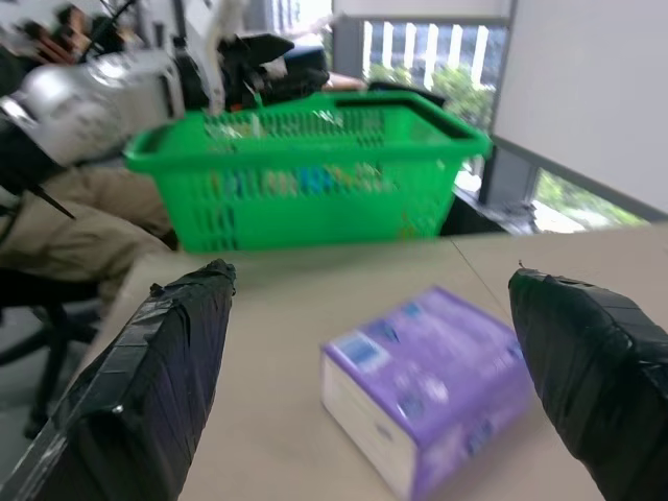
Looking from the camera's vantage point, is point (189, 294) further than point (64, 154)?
No

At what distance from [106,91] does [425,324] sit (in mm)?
287

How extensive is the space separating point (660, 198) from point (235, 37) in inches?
28.23

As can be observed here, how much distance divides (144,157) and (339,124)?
415 millimetres

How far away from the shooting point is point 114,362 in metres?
0.061

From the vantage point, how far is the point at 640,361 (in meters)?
0.061

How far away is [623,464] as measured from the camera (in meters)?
0.065

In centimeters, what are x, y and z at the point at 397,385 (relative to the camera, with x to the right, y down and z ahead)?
(3.9, 7.7, 23.3)

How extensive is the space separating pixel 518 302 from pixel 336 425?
21.2 cm

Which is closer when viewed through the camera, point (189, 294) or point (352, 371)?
point (189, 294)

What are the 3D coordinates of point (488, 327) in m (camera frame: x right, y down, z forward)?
(0.107, 0.051, 0.272)

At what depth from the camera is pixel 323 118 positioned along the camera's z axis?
698mm

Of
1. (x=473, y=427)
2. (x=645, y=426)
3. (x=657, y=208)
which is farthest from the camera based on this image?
(x=657, y=208)

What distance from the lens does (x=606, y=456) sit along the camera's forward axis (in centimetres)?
6.8

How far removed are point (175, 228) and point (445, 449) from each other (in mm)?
358

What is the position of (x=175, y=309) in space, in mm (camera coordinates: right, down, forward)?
(-27, 11, 73)

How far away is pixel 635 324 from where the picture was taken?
0.067 metres

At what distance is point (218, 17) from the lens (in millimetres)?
312

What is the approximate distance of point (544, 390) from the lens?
85 mm

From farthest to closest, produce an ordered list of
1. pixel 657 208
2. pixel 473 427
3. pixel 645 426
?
pixel 657 208 → pixel 473 427 → pixel 645 426

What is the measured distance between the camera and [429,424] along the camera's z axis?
0.210 metres

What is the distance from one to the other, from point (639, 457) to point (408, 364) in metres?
0.187

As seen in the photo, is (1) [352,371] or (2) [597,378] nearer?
(2) [597,378]
